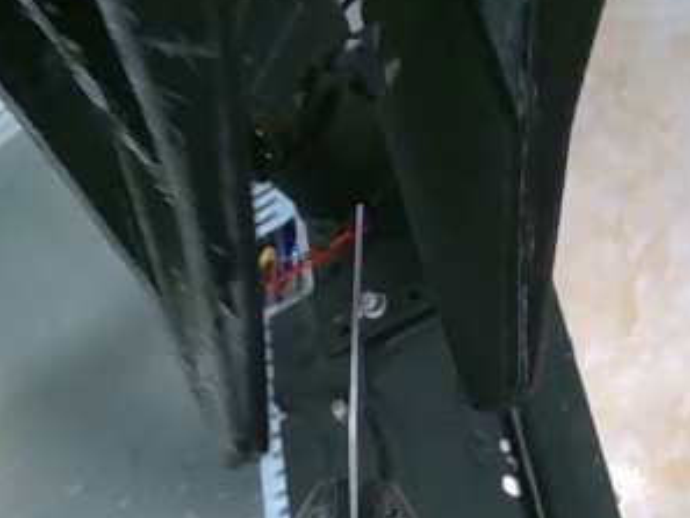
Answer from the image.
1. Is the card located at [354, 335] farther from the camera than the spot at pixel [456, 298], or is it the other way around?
the card located at [354, 335]
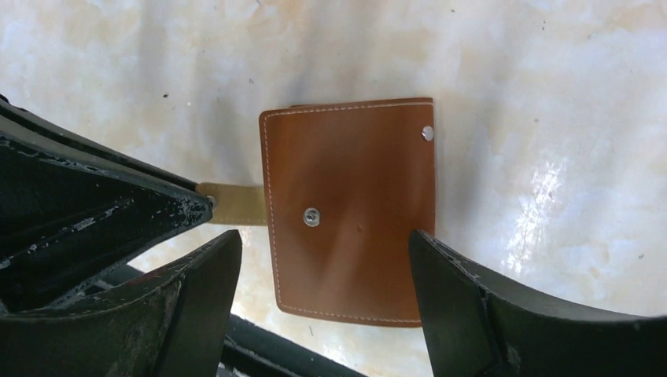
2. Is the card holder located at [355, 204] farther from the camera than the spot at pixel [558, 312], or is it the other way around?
the card holder located at [355, 204]
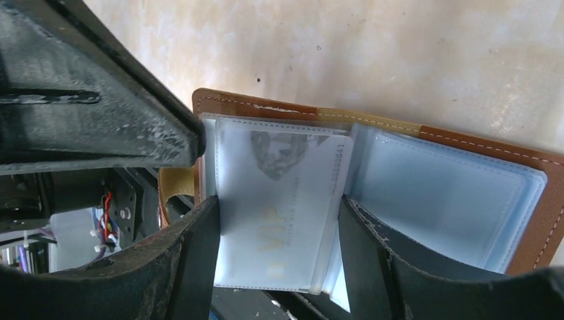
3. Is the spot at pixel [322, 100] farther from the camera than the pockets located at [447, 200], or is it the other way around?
the spot at pixel [322, 100]
